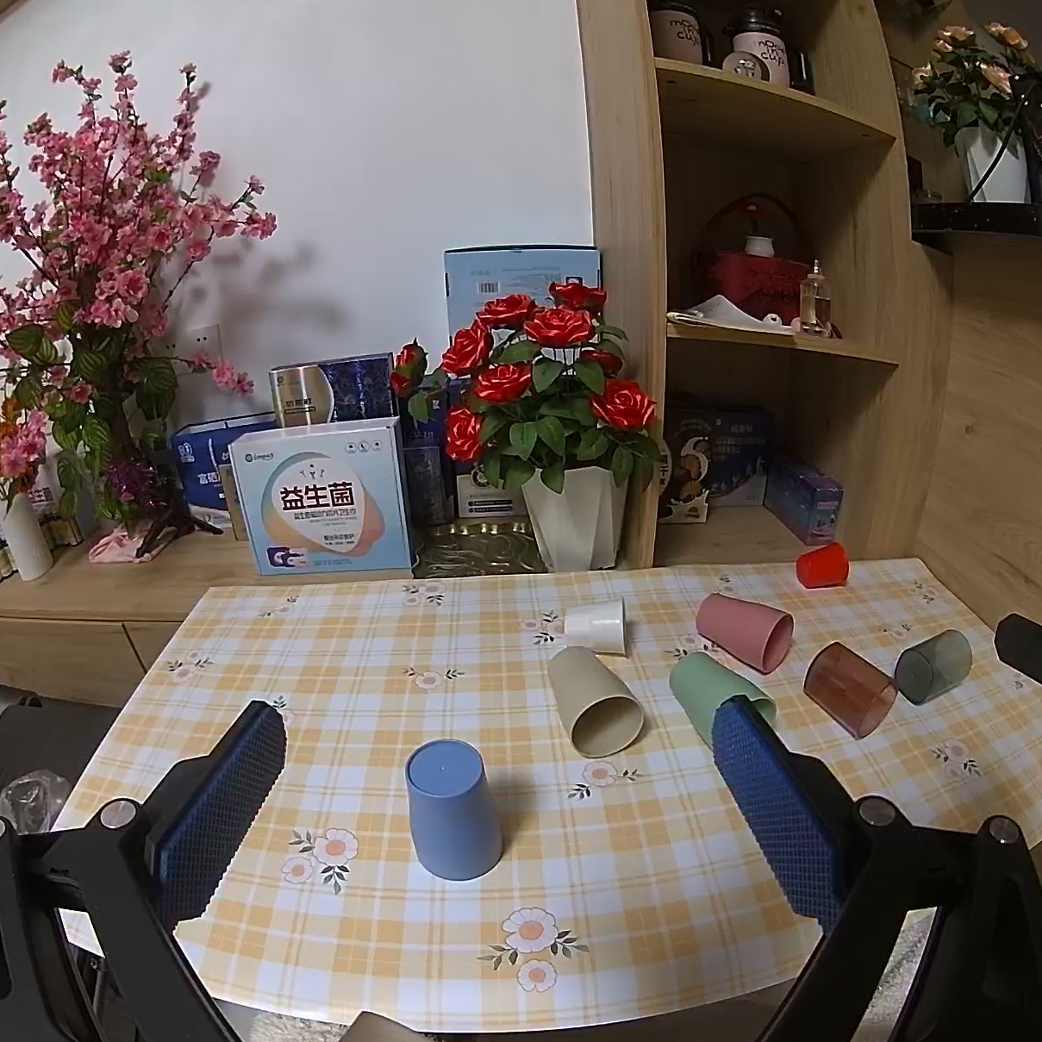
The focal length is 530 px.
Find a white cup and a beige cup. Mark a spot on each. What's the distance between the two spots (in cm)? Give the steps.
White cup: at (596, 628), depth ≈ 56.9 cm
Beige cup: at (592, 729), depth ≈ 48.4 cm
Offset across the image ≈ 8.8 cm
Depth offset = 56.9 − 48.4 = 8.5 cm
Distance = √(offset across the image² + depth offset²) = √(8.8² + 8.5²) = 12.2 cm
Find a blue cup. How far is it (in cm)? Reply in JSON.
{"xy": [453, 814], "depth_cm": 32.0}
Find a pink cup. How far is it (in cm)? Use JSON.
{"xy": [755, 632], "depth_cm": 52.4}
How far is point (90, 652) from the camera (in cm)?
79.6
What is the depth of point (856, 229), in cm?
61.9
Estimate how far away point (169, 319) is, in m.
0.91
